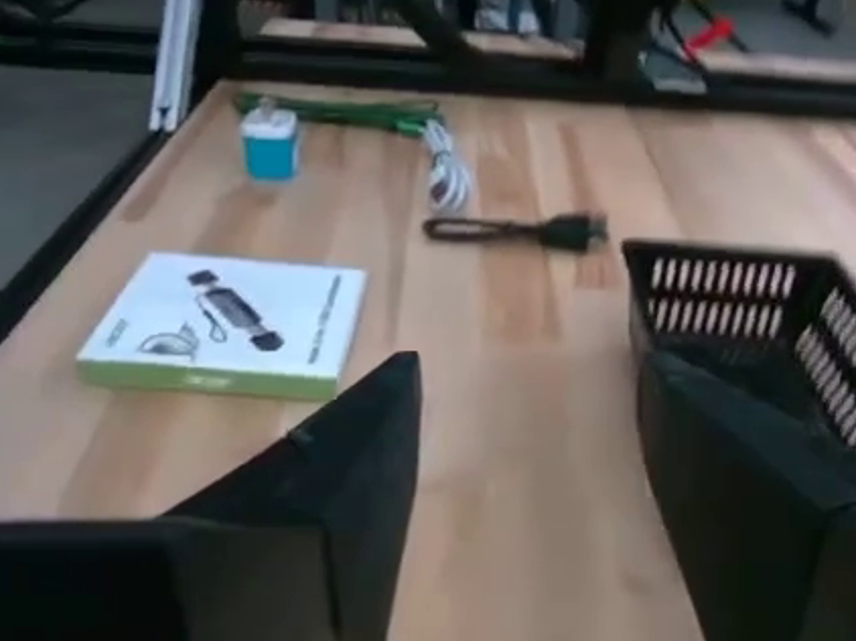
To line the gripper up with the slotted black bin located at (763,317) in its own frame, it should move 13.8 cm to the right and 8.8 cm down.
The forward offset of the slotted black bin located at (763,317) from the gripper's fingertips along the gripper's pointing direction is 22.1 cm.
